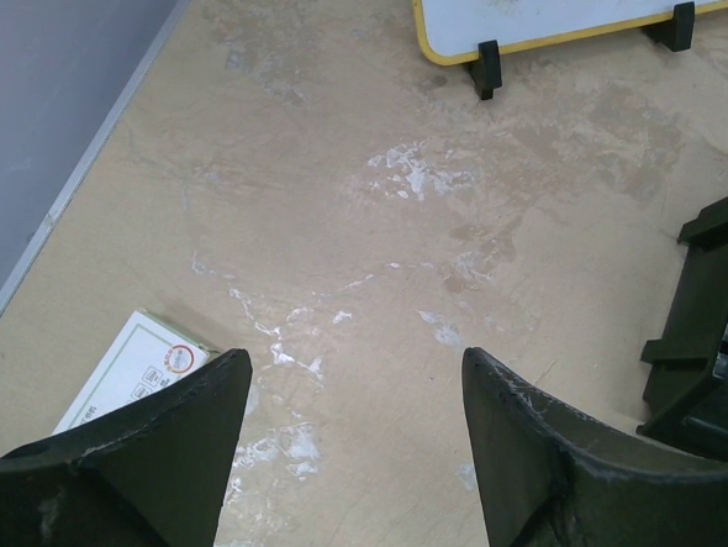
Query: What's farther from the viewpoint: the spot at pixel (165, 211) or the white printed leaflet near (130, 373)?
Result: The spot at pixel (165, 211).
Query: Which is nearest the camera out of the spot at pixel (284, 384) and the spot at pixel (314, 46)?
Result: The spot at pixel (284, 384).
Query: Check whether the distance from the camera to the spot at pixel (330, 204) exceeds 60cm.
Result: No.
Query: Checking: how far is the white printed leaflet near (130, 373) from the spot at pixel (314, 46)?
Result: 27.0cm.
Query: Let me know the depth of the spot at pixel (272, 54).
Result: 37.3cm.
Query: What's the z-distance of the spot at pixel (301, 111) from the camera?
Result: 36.3cm.
Query: How far into the scene is the spot at pixel (274, 462), counting from the camera?
Result: 31.5cm.
